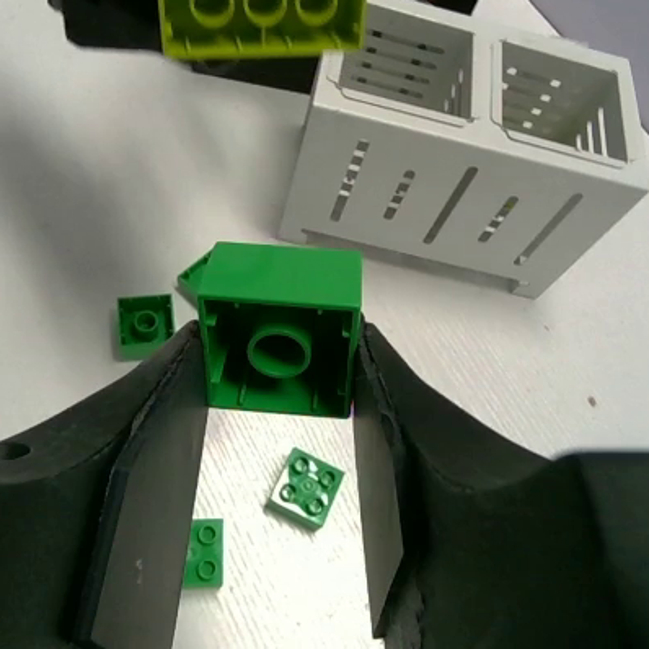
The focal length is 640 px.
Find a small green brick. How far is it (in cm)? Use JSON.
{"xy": [302, 494], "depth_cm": 33.9}
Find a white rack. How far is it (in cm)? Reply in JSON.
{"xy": [468, 144], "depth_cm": 33.6}
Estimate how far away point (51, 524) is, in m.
0.057
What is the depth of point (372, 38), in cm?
39.7
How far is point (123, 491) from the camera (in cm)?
7.9
